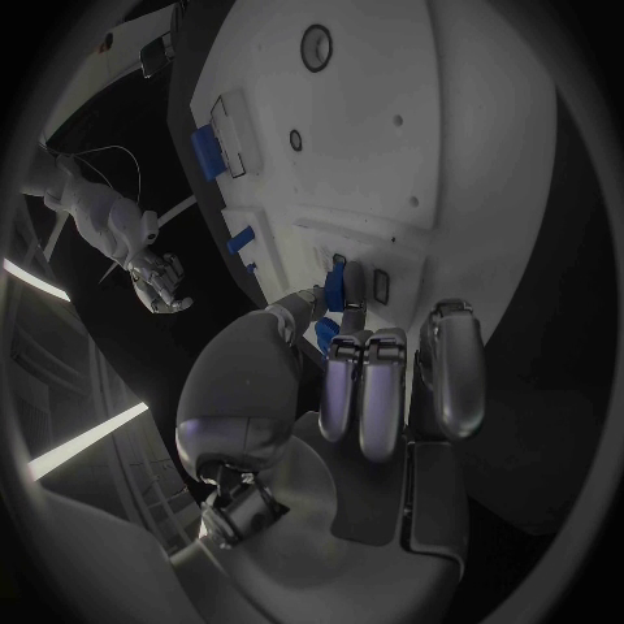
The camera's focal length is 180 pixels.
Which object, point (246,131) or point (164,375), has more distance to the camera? Point (164,375).
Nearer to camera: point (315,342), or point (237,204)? Point (237,204).
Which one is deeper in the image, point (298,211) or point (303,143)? Point (298,211).
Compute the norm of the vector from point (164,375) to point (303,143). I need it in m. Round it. 1.05 meters.
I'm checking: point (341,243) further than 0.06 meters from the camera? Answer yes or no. Yes.
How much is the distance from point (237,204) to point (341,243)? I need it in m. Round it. 0.20 meters.
